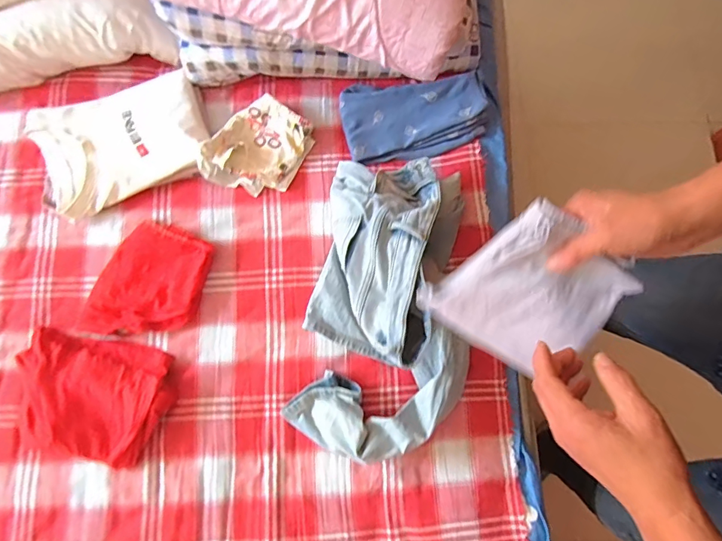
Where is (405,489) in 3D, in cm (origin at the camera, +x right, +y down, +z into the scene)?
(6.9, 33.9, 67.0)

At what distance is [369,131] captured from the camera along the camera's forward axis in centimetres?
79.2

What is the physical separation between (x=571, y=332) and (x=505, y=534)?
401 millimetres

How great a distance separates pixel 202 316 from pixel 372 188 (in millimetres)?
363

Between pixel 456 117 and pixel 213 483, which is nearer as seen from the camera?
pixel 213 483

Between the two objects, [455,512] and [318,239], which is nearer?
[455,512]

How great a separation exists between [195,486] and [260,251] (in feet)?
1.280

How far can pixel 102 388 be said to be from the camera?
689 mm

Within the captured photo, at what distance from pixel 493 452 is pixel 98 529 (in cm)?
61.8

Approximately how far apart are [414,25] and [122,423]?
74.0 cm

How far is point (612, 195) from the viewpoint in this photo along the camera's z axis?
392mm

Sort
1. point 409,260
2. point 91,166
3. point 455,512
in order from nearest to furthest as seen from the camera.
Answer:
point 409,260 → point 455,512 → point 91,166

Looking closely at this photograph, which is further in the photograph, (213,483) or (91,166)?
(91,166)

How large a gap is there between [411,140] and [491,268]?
41.7cm

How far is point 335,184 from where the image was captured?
0.702 metres

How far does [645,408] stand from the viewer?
1.129 feet

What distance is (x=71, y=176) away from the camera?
74.2 cm

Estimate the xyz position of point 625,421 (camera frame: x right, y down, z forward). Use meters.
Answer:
(0.211, 0.121, 0.345)

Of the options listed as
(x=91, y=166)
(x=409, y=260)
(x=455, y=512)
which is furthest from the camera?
(x=91, y=166)

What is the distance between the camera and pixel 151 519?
2.161 ft

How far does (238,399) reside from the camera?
71.1cm

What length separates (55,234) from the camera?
742mm

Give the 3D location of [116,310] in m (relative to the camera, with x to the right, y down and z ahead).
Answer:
(-0.400, 0.065, 0.710)
